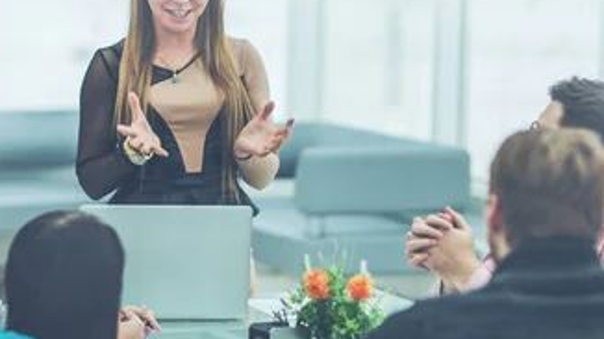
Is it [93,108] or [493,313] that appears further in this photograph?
[93,108]

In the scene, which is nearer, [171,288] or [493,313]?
[493,313]

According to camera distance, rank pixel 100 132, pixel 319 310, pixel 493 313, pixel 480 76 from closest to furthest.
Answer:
pixel 493 313 < pixel 319 310 < pixel 100 132 < pixel 480 76

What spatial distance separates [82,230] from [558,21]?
16.9ft

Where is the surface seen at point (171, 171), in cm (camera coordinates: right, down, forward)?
(-30, 0, 386)

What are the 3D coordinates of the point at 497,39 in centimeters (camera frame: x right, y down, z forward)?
(91, -61, 797)

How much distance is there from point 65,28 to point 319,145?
5.82 feet

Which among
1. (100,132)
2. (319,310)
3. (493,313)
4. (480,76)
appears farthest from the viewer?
(480,76)

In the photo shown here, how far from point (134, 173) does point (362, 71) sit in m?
5.62

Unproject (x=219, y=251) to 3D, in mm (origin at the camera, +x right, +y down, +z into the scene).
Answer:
(-164, 162, 3354)

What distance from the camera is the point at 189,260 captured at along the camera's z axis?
337 cm

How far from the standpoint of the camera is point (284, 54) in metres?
9.93

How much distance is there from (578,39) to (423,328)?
5.17 metres

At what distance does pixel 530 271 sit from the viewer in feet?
7.29

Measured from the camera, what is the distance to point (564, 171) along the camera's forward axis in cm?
223

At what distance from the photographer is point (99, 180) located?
3823 millimetres

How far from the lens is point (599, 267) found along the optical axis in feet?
7.37

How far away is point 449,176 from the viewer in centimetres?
752

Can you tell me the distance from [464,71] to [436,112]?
0.33 meters

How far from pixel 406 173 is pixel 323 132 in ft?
4.07

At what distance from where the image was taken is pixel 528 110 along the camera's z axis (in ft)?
25.4

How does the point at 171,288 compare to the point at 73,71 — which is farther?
the point at 73,71

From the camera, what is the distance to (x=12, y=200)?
25.9ft
